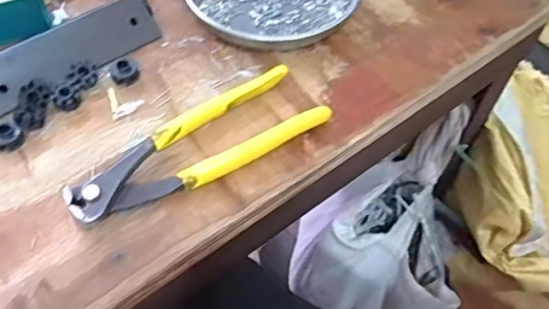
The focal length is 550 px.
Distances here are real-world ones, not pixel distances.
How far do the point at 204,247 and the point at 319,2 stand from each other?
0.225 m

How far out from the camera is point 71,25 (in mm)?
365

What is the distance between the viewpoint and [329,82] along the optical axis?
38.0 cm

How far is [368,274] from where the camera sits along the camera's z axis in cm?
63.8

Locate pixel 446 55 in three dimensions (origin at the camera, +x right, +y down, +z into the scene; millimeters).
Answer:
(121, -72, 402)

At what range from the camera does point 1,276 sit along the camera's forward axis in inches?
10.96

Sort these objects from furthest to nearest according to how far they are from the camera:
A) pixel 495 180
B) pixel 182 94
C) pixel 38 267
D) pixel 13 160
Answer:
1. pixel 495 180
2. pixel 182 94
3. pixel 13 160
4. pixel 38 267

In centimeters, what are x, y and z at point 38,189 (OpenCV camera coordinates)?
(-14.0, 2.1, 31.2)

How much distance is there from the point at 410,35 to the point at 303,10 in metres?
0.082

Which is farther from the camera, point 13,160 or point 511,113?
point 511,113

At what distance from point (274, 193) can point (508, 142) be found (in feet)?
1.016

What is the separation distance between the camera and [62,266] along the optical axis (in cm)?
28.4

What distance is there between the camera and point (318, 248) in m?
0.657

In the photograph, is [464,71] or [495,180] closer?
[464,71]

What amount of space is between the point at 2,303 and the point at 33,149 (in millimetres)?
97

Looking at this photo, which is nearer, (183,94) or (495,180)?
(183,94)

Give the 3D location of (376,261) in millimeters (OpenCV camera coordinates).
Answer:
(111, 120, 629)

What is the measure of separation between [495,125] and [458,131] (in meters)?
0.041

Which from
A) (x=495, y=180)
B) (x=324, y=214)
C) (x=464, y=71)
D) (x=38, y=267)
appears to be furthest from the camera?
(x=324, y=214)

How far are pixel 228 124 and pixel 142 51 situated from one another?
0.294ft

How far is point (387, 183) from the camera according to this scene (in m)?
0.628

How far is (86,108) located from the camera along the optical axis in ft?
1.143

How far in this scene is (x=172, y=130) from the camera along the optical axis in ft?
1.080
